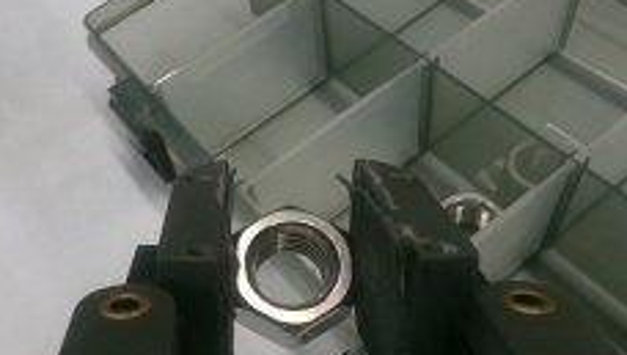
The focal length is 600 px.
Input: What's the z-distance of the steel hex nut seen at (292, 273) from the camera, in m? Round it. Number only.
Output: 0.18
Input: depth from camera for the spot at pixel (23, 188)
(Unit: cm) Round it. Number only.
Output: 22
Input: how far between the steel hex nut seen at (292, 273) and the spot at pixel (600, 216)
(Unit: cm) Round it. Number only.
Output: 8
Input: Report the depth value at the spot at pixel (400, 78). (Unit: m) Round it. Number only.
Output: 0.17
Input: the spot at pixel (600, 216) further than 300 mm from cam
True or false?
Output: False.
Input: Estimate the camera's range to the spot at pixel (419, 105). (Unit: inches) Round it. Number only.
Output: 7
